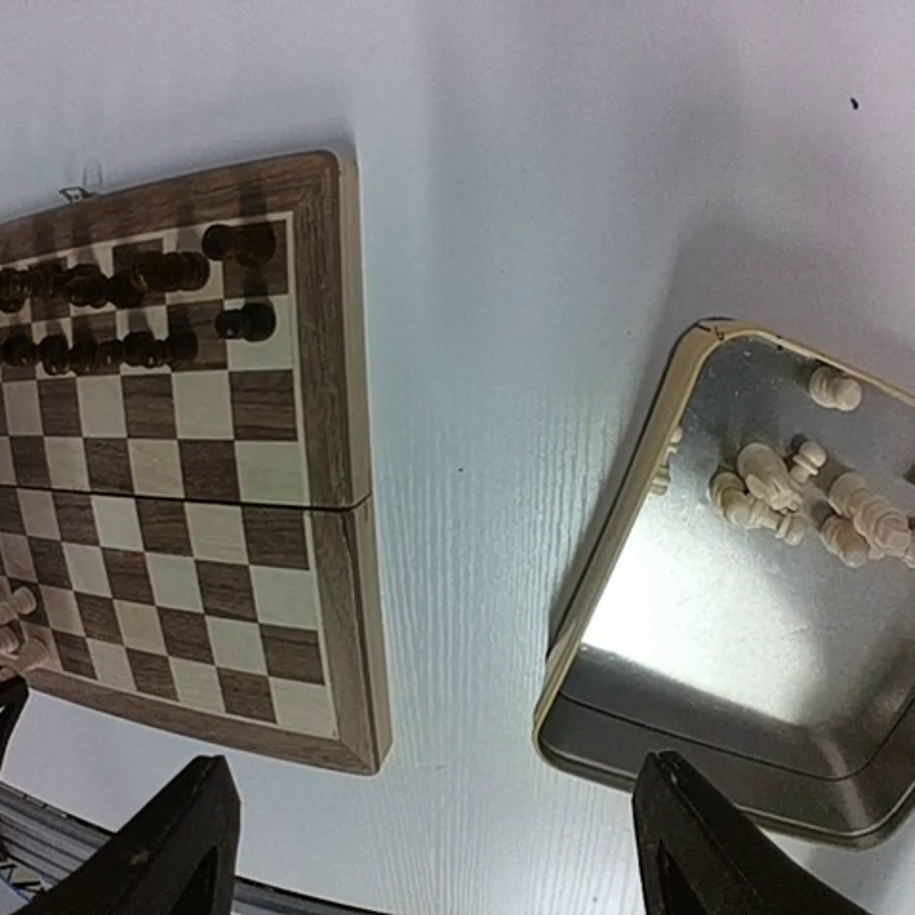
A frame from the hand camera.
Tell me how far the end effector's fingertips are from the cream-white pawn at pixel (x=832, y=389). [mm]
200 millimetres
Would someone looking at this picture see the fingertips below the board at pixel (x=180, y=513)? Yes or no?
Yes
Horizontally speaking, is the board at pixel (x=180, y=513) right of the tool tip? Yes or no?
No
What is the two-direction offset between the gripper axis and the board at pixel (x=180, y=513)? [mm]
117 millimetres left; 63 millimetres down
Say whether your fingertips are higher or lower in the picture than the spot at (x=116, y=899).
Higher
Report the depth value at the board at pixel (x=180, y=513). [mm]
287 millimetres
